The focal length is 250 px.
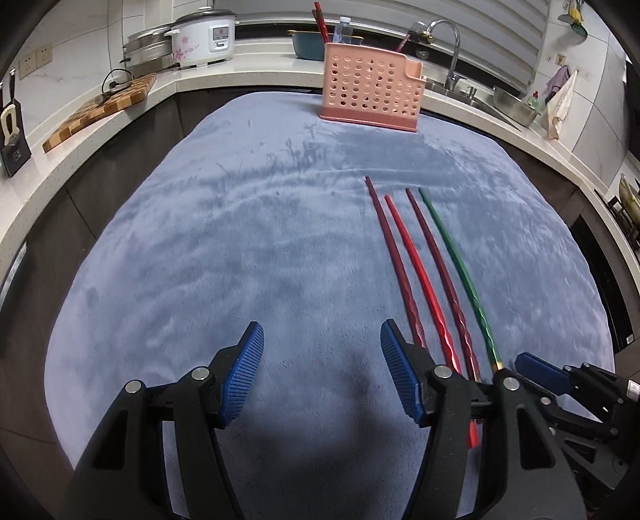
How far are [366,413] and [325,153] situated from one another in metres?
0.282

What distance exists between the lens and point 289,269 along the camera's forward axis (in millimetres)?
178

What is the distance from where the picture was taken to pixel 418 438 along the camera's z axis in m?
0.113

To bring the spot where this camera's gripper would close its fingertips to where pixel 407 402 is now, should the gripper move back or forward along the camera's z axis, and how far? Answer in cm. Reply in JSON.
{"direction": "back", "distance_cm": 5.5}

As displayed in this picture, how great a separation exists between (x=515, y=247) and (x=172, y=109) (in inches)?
32.04

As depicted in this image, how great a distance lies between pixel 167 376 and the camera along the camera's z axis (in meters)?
0.122

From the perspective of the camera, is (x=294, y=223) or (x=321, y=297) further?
(x=294, y=223)

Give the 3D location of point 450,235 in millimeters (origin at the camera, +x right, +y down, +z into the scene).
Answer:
(129, -24, 221)

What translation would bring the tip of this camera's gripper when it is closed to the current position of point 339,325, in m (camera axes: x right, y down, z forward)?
(0.013, 0.008, 0.026)

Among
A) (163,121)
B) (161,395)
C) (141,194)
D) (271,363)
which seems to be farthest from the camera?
(163,121)

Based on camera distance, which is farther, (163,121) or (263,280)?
(163,121)

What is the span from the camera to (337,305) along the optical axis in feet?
0.543

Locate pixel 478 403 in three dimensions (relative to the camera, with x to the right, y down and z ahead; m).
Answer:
(0.055, 0.050, 0.062)

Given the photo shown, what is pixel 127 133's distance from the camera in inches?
14.34

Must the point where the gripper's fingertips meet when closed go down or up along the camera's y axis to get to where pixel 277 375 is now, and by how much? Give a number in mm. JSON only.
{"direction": "down", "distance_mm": 34}

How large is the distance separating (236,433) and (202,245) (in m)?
0.139

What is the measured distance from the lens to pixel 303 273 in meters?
0.177

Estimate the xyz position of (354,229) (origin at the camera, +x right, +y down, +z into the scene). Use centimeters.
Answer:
(3.0, -2.7, 21.1)

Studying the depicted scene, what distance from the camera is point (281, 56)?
2.278ft

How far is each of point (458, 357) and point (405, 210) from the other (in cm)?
15.0

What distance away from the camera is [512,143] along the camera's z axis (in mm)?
529

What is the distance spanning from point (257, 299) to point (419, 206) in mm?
189

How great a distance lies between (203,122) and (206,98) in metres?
0.256

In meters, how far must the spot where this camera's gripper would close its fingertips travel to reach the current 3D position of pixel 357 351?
0.037

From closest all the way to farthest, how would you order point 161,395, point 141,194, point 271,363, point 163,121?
point 161,395
point 271,363
point 141,194
point 163,121

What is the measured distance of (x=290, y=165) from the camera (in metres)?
0.264
